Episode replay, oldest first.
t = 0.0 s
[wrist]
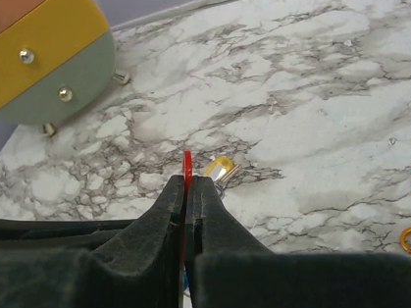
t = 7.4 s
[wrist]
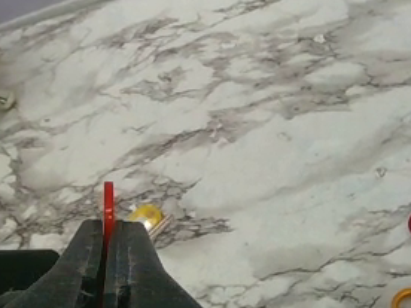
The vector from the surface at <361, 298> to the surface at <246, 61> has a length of 24 cm.
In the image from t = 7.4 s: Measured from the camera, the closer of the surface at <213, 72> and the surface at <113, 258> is the surface at <113, 258>.
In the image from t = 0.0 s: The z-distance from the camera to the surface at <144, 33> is 70 cm.
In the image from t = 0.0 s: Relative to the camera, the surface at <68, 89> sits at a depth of 57 cm.
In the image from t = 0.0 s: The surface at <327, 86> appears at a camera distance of 42 cm.
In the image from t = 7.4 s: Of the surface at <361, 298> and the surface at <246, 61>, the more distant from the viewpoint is the surface at <246, 61>.
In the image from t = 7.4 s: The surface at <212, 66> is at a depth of 53 cm.
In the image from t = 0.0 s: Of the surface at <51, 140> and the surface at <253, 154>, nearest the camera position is the surface at <253, 154>.
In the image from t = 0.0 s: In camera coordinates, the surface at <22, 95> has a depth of 56 cm.
